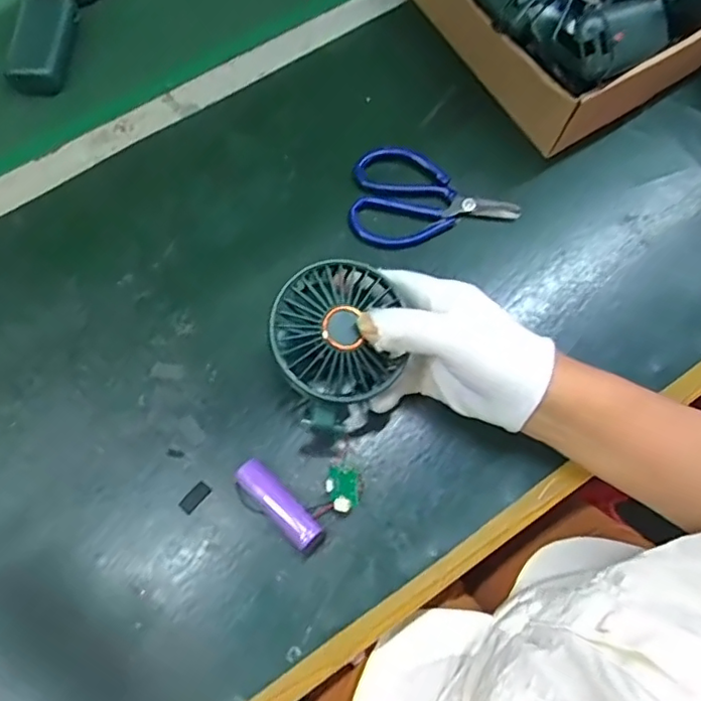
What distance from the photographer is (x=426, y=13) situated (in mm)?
522

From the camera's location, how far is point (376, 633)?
393 millimetres

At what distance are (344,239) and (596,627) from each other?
0.306m

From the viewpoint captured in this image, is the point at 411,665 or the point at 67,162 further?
the point at 67,162

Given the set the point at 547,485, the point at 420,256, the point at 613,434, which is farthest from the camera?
the point at 420,256

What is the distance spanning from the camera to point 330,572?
39.9 centimetres

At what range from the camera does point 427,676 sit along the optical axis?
431 mm

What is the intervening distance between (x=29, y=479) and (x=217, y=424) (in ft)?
0.416

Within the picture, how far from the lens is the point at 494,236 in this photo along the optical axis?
1.552ft

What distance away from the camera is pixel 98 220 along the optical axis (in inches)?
18.15

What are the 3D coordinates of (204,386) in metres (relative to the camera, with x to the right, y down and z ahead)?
(-0.103, 0.025, 0.430)

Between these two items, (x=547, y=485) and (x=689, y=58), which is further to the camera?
(x=689, y=58)

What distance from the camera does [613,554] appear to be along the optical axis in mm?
515

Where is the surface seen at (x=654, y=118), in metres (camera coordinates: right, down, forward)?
(0.253, -0.193, 0.508)

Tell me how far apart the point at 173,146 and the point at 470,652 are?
1.454ft

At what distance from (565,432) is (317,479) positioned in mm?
164

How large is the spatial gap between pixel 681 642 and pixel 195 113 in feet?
1.549

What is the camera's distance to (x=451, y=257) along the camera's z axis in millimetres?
466

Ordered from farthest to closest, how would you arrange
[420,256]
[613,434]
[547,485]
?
1. [420,256]
2. [547,485]
3. [613,434]

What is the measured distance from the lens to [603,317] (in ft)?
1.506

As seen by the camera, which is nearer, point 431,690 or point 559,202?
point 431,690

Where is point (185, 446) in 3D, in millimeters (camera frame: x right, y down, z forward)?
(-113, 66, 418)

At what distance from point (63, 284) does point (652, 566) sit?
1.402 ft
